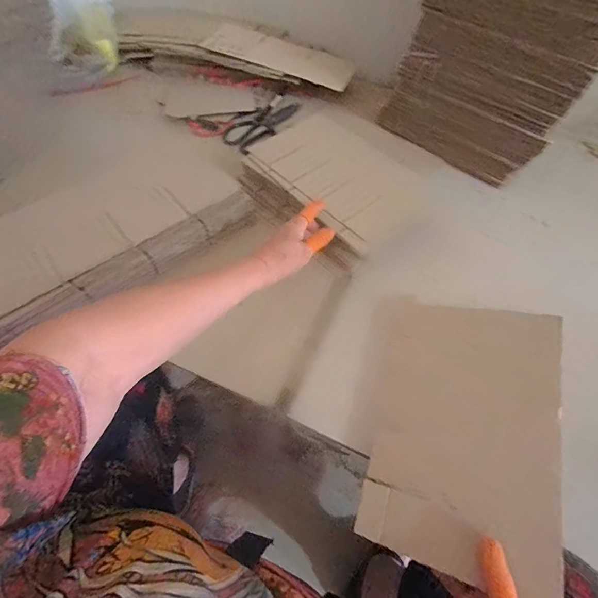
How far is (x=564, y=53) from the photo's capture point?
49.1cm

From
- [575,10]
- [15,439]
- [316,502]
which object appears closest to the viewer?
[15,439]

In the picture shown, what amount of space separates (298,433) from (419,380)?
16.69 inches

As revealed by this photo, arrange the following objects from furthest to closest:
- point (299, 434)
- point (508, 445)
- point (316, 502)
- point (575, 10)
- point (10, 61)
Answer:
point (299, 434), point (316, 502), point (10, 61), point (575, 10), point (508, 445)

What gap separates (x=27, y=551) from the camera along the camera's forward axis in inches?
7.49

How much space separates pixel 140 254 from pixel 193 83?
509 millimetres

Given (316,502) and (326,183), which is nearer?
(326,183)

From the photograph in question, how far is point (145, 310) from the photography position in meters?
0.306

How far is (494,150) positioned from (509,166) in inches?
1.58

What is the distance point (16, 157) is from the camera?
2.081ft

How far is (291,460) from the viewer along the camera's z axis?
775 mm

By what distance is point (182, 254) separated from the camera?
533 mm

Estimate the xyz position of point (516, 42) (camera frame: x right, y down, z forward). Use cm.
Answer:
(32.7, -38.6, 52.5)

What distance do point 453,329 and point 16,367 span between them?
0.449m

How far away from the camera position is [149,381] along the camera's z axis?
453 mm

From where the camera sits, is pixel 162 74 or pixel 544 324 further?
pixel 162 74

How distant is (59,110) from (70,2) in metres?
0.271

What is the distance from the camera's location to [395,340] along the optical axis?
488mm

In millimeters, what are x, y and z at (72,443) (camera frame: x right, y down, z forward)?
(-152, 97, 235)

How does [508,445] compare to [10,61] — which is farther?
[10,61]

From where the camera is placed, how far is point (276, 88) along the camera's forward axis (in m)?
0.815

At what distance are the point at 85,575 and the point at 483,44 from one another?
2.561 ft

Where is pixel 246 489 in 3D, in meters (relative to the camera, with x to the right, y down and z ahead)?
(-0.114, 0.413, 0.758)
